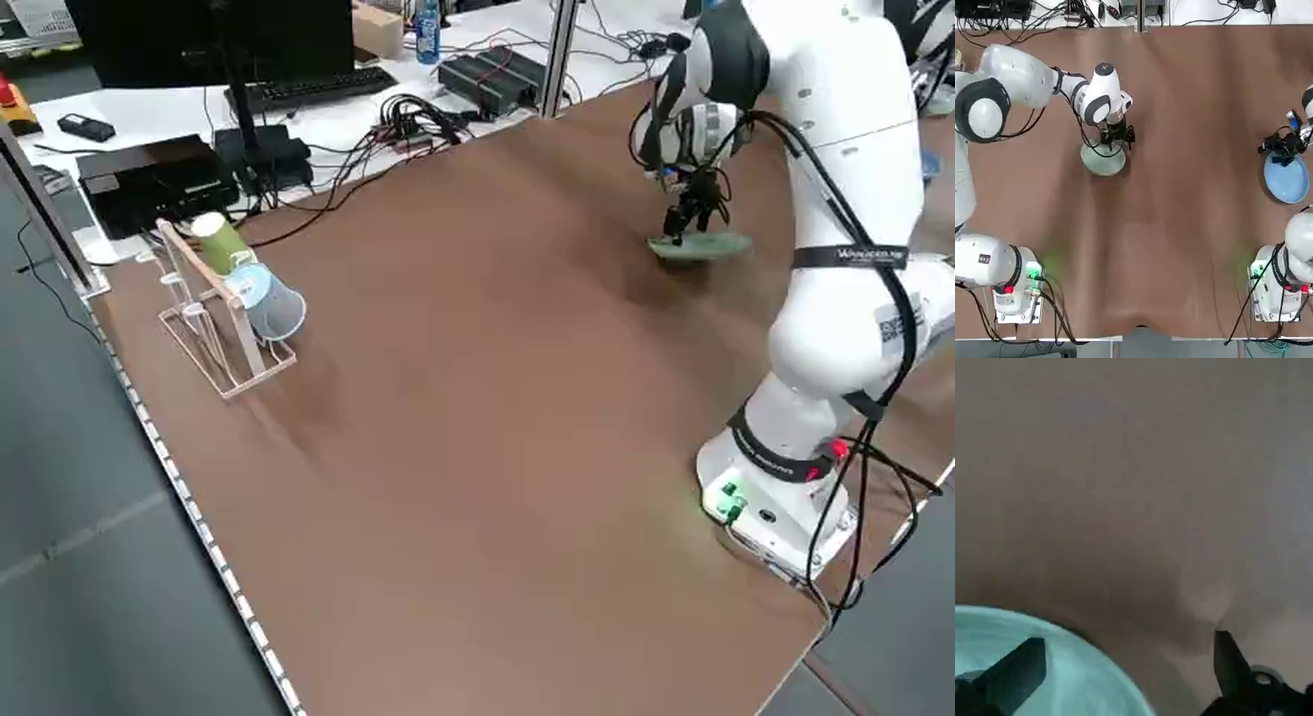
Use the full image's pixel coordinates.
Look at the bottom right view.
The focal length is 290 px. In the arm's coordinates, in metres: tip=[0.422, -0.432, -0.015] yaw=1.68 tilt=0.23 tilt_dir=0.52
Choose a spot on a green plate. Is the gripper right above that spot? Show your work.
Green plate: at (1082, 675)
Going straight down, the gripper lands at: (1131, 635)
Gap right in the picture: about -0.027 m
Gap up in the picture: about -0.013 m
Picture right, in the arm's axes = (cos(yaw), sin(yaw)) = (cos(1.68), sin(1.68)) = (-0.109, 0.994)
Picture up, in the arm's axes = (-sin(yaw), cos(yaw)) = (-0.994, -0.109)
Move = gap right * picture right + gap up * picture up = -0.027 * (-0.109, 0.994) + (-0.013) * (-0.994, -0.109) = (0.016, -0.025) m
Goal = tip + move = (0.422, -0.432) + (0.016, -0.025) = (0.438, -0.457) m
Distance to move = sqrt(0.016^2 + (-0.025)^2) = 0.030 m
Lined up (within 0.02 m)? 0.030 >= 0.02, so no
